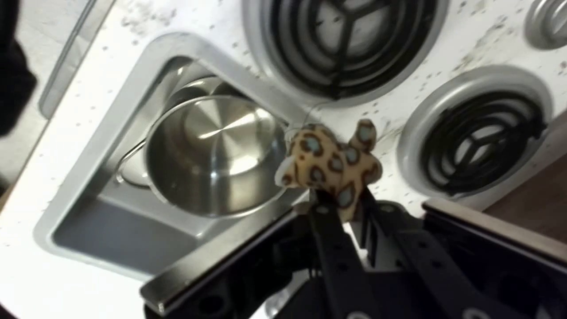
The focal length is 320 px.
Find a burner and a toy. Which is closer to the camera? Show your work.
Burner: pixel (349, 43), depth ~ 21.1 cm
Toy: pixel (329, 165), depth ~ 13.8 cm
Compare the depths: 13.8 < 21.1
Closer to the camera: toy
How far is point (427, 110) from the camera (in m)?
0.250
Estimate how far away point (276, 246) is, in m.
0.115
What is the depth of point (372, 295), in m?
0.075
